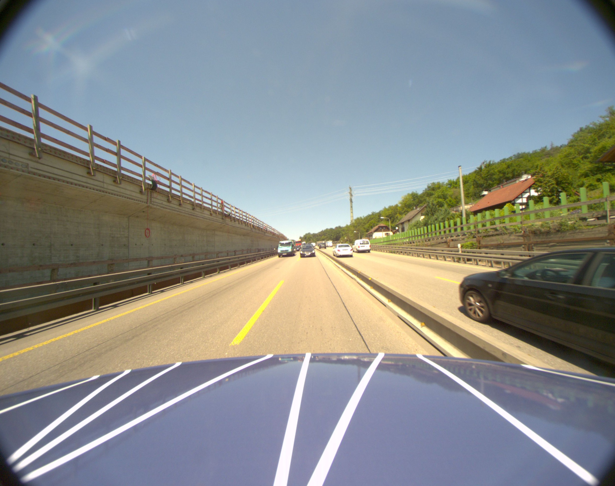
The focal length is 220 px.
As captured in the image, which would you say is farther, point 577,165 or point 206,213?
point 577,165

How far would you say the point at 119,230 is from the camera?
10502 mm

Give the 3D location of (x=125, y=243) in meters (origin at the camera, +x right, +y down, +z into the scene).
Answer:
(-9.17, -0.10, 10.79)

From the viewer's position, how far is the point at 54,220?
310 inches

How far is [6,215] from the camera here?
21.7 ft

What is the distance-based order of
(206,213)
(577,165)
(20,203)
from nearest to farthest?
(20,203), (206,213), (577,165)

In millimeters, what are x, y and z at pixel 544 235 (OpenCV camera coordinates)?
(10637, -463, 9735)

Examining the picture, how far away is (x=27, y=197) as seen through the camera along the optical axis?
270 inches

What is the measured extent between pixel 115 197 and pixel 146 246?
12.5 ft

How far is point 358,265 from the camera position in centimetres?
1536

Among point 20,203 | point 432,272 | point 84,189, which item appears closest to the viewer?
point 20,203

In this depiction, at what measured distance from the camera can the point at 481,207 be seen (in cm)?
3943

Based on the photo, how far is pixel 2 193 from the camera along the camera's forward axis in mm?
6313

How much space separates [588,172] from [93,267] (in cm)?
6983

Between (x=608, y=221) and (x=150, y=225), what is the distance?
20796mm

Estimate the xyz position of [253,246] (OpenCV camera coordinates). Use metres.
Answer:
(-9.08, 0.22, 35.44)

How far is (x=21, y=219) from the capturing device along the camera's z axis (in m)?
6.96

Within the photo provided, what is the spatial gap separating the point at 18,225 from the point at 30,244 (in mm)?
667

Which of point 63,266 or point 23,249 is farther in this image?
point 63,266

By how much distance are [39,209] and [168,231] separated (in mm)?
6705

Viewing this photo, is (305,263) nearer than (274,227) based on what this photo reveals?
Yes

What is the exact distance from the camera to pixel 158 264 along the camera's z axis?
13.1m

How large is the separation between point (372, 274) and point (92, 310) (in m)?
10.9
